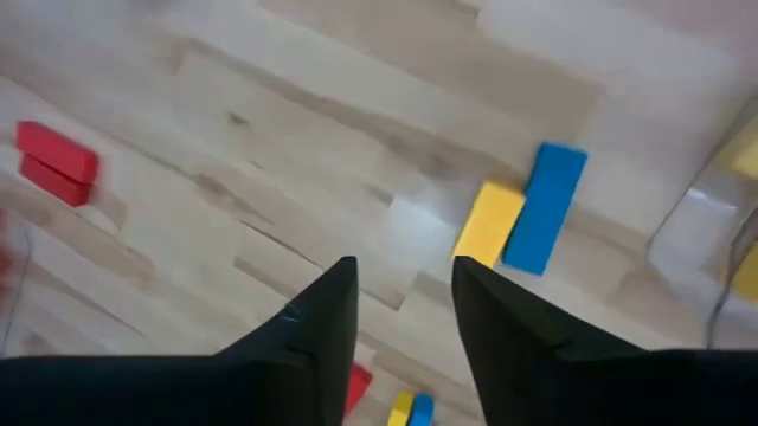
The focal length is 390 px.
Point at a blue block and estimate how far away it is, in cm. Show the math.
Location: (559, 165)
Endpoints: (523, 269), (565, 147)
Apparent size = √((565 − 523)² + (269 − 147)²) = 129 px
Real size ≈ 8.8 cm
Depth = focal length × real size / apparent size = 390 × 8.8 / 129 = 26.6 cm
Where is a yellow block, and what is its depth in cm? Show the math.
Location: (499, 202)
Endpoints: (469, 216), (508, 234)
Apparent size = √((508 − 469)² + (234 − 216)²) = 43 px
Real size ≈ 2.8 cm
Depth = focal length × real size / apparent size = 390 × 2.8 / 43 = 25.4 cm
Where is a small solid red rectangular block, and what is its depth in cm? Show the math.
Location: (43, 143)
Endpoints: (48, 165), (64, 136)
Apparent size = √((64 − 48)² + (165 − 136)²) = 33 px
Real size ≈ 3.4 cm
Depth = focal length × real size / apparent size = 390 × 3.4 / 33 = 40.2 cm
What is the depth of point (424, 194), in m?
0.299
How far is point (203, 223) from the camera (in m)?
0.361
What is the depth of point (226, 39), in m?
0.321
